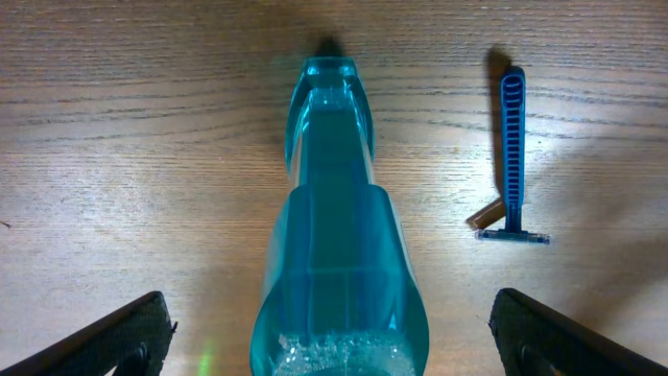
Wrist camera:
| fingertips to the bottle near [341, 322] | 4 cm |
